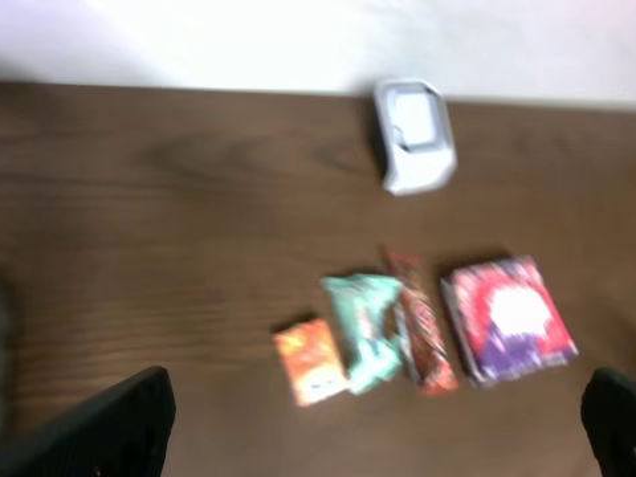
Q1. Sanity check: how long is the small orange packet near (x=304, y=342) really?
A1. about 76 mm

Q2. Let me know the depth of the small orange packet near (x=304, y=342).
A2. about 434 mm

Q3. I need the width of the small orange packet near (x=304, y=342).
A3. about 51 mm

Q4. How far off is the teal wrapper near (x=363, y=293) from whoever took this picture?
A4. about 463 mm

